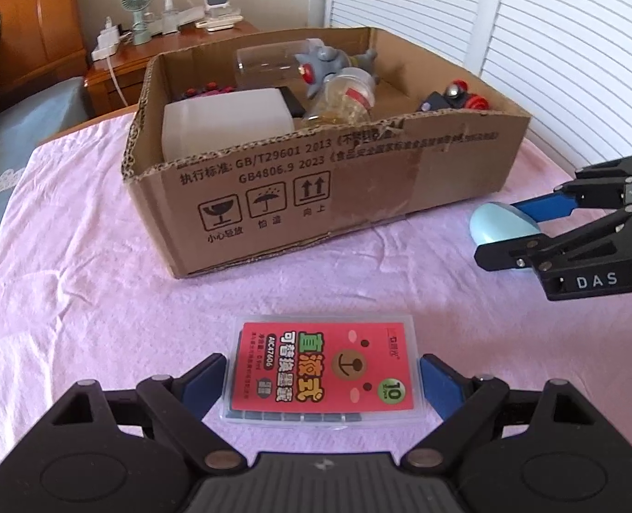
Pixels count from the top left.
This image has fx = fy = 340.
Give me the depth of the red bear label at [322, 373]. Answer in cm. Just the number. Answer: 14
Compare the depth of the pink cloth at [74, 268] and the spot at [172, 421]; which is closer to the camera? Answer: spot at [172, 421]
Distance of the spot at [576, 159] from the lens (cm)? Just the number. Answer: 42
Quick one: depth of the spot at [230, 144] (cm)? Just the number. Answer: 20
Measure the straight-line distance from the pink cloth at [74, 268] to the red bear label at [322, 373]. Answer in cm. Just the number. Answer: 18
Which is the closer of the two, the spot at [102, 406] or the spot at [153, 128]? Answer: spot at [102, 406]
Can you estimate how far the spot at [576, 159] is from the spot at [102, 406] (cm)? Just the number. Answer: 63
